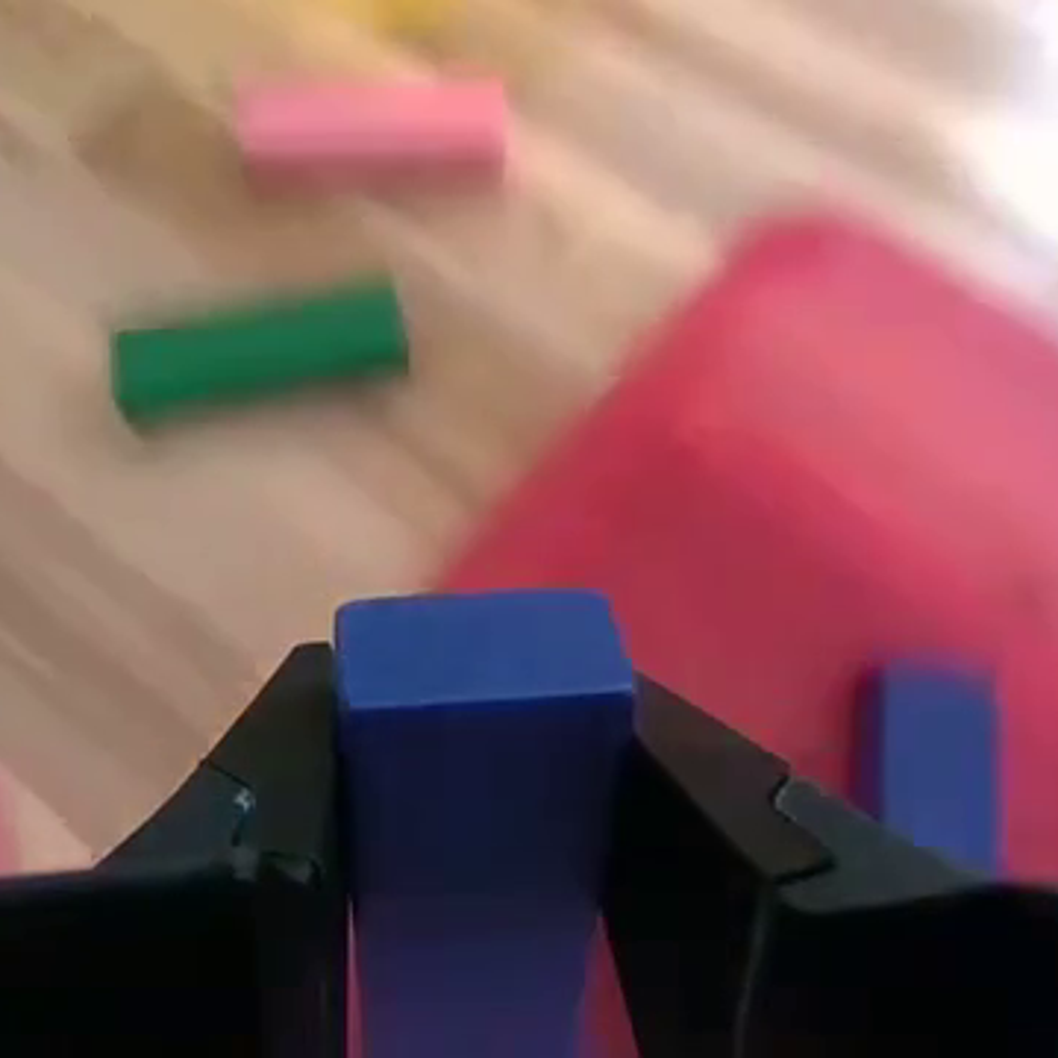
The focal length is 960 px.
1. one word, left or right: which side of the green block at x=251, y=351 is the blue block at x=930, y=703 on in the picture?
right
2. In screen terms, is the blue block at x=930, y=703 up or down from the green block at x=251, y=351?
down
